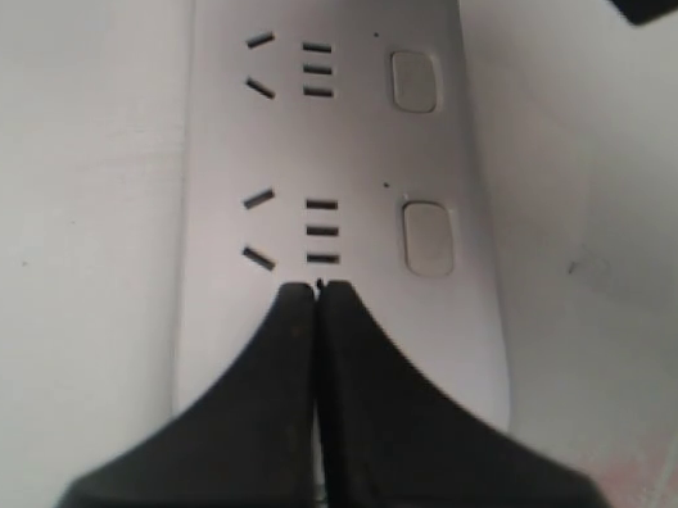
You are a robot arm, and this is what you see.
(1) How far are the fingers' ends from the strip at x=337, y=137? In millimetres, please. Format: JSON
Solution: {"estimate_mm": 54}
